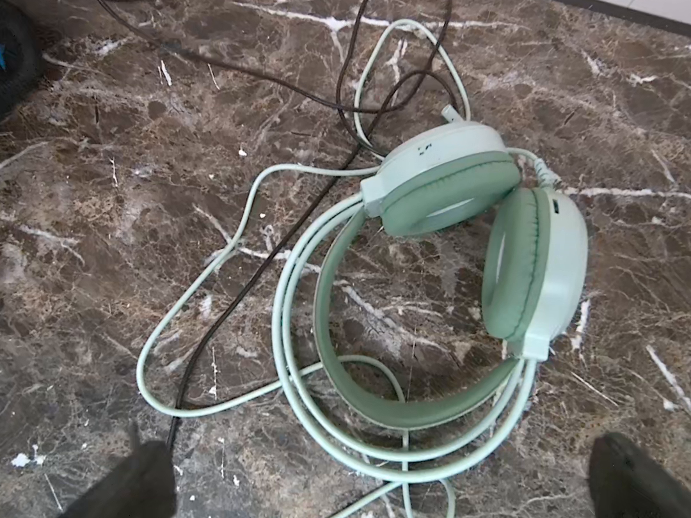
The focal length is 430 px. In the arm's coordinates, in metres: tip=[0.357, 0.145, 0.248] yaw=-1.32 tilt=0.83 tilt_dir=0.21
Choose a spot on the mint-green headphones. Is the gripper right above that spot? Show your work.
Mint-green headphones: pixel (443, 187)
Spot straight below the gripper: (366, 410)
Offset right in the picture ≈ 0.047 m
Offset up in the picture ≈ 0.122 m
Picture right, in the arm's axes = (cos(yaw), sin(yaw)) = (cos(-1.32), sin(-1.32)) = (0.248, -0.969)
Picture up, in the arm's axes = (-sin(yaw), cos(yaw)) = (0.969, 0.248)
Move = offset right * picture right + offset up * picture up = 0.047 * (0.248, -0.969) + 0.122 * (0.969, 0.248) = (0.130, -0.015) m
Goal = tip + move = (0.357, 0.145) + (0.130, -0.015) = (0.487, 0.130) m
Distance to move = sqrt(0.130^2 + (-0.015)^2) = 0.131 m
Lined up (within 0.02 m)? 0.131 >= 0.02, so no
